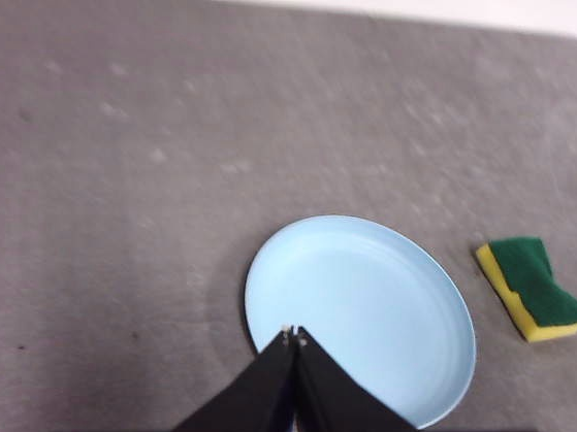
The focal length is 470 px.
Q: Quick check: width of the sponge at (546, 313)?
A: ~5.4 centimeters
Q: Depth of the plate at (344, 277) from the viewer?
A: ~43.4 centimeters
